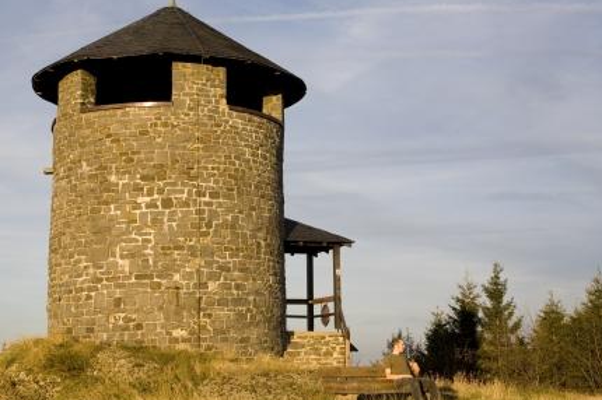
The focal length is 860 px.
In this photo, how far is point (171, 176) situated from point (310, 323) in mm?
6774

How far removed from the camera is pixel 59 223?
1818 centimetres

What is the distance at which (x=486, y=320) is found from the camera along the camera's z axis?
4316cm

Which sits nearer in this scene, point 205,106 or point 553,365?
point 205,106

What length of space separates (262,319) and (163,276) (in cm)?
239

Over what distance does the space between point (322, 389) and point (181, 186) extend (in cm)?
578

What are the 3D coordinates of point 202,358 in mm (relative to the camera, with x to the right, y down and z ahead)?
(-1882, 3026, 16486)

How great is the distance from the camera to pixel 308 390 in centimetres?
1371

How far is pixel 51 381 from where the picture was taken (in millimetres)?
15830

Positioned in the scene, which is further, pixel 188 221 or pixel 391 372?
pixel 188 221

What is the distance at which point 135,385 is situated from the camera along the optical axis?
49.8 feet

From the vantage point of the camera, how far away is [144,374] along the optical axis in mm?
15521

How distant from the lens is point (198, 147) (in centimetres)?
1761

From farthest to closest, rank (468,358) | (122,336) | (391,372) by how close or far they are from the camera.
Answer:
1. (468,358)
2. (122,336)
3. (391,372)

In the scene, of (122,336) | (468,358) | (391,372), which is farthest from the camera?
(468,358)

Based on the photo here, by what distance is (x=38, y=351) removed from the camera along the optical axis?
16.3 meters

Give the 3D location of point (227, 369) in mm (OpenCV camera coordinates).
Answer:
(-1312, 3029, 15433)

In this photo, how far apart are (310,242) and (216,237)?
412 centimetres

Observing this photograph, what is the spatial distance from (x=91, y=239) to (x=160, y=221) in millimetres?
1491

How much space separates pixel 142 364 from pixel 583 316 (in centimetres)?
2947

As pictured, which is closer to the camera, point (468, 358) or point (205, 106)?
point (205, 106)

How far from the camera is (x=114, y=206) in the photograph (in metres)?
17.3

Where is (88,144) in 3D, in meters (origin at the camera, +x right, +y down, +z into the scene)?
(-4.40, -1.15, 17.81)
